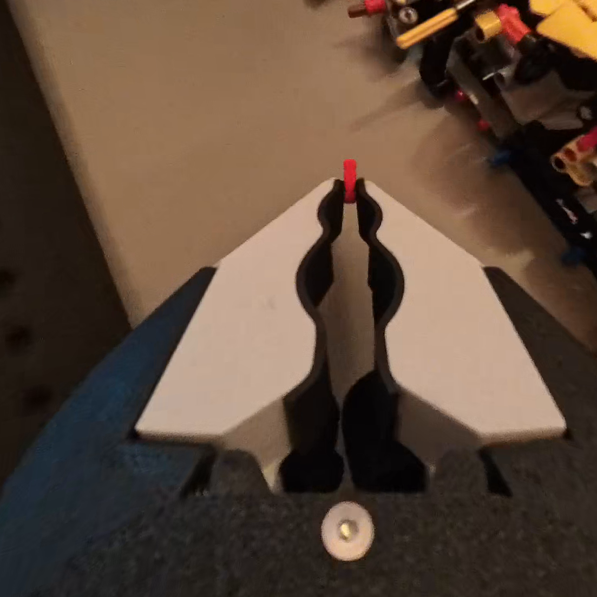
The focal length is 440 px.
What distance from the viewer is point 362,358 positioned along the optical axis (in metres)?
0.169

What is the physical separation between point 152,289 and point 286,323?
0.359 ft

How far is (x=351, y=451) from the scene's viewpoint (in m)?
0.167

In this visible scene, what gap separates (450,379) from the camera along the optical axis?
71mm

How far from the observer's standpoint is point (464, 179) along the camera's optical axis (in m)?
0.170

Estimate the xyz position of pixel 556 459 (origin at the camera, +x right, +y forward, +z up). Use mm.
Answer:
(36, 60, -22)

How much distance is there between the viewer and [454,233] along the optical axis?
6.65 inches

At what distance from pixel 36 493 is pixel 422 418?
0.053 meters

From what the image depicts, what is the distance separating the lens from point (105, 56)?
19.1 centimetres

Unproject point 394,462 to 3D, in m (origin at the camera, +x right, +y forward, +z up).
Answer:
(0.036, 0.165, -0.057)

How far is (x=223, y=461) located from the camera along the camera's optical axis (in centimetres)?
6.6

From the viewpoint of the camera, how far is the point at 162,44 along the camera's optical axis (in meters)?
0.189

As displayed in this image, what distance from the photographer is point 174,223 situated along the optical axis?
181 mm

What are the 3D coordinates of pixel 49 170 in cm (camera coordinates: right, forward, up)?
(-9.4, 17.7, 5.1)

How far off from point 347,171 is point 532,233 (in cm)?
8.4
